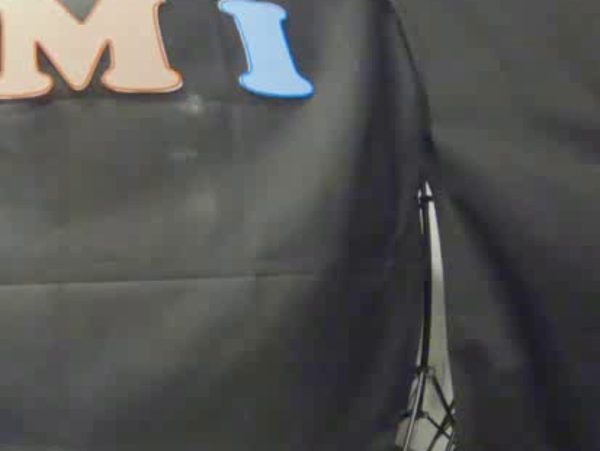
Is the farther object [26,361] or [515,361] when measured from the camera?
[515,361]

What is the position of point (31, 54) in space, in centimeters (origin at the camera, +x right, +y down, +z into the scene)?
(-44.9, -40.5, 75.7)

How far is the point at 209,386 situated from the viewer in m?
0.772

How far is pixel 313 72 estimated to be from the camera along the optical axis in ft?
3.244

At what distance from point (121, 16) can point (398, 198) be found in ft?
2.275

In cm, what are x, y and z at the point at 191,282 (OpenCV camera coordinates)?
(-18.4, 11.1, 78.7)

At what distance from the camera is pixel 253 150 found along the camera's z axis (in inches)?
35.26

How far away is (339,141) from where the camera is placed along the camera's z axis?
0.960 metres

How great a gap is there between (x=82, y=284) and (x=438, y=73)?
995 millimetres

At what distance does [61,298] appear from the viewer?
0.701 meters

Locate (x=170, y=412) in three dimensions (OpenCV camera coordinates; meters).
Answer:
(-0.211, 0.367, 0.736)

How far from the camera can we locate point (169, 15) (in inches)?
35.33

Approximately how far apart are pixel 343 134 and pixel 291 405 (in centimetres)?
61.2

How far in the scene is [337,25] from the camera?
3.439ft

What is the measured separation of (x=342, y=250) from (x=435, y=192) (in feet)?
1.131

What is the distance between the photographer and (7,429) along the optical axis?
2.025 ft

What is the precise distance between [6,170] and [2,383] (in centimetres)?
43.3

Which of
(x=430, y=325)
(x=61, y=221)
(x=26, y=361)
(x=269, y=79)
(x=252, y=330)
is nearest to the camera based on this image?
(x=26, y=361)

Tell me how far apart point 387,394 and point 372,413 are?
2.23 inches

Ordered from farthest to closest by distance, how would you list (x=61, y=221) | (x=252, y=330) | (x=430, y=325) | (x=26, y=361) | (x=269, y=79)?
1. (x=430, y=325)
2. (x=269, y=79)
3. (x=252, y=330)
4. (x=61, y=221)
5. (x=26, y=361)

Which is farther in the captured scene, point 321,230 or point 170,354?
point 321,230

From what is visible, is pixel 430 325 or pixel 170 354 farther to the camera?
pixel 430 325

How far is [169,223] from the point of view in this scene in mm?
798
